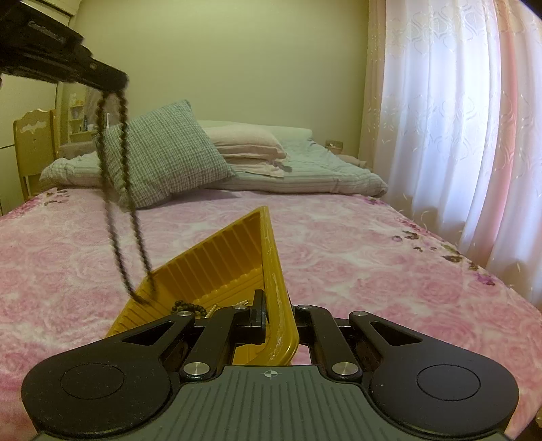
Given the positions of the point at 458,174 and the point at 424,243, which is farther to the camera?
the point at 458,174

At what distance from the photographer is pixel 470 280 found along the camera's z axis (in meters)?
0.421

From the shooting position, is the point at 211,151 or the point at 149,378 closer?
the point at 149,378

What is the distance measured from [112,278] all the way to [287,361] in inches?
15.96

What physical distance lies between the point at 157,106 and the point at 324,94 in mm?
1431

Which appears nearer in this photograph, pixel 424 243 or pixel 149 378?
pixel 149 378

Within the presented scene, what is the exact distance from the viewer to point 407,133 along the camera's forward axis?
4.739 ft

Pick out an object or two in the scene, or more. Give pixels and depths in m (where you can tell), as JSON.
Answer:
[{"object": "yellow plastic tray", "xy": [237, 258], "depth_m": 0.308}, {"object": "pink rose-patterned cover", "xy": [355, 258], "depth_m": 0.524}, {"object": "necklace", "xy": [132, 211]}, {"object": "wooden chair", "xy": [32, 149]}, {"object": "green checked cushion", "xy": [166, 159], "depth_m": 0.711}]

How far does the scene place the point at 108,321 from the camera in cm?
27.6

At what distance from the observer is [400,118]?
1.476 metres

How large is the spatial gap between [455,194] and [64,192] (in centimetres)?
187.5

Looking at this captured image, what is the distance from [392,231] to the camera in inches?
27.03

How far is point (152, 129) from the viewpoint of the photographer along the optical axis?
0.732 meters

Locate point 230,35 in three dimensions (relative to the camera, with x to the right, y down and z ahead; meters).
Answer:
(-0.334, -1.645, 1.604)

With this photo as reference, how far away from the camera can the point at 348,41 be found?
1731 millimetres

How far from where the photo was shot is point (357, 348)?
0.253 feet

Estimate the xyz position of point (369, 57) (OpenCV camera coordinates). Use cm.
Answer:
(86.5, -155.2, 169.6)

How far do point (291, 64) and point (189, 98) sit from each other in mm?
898
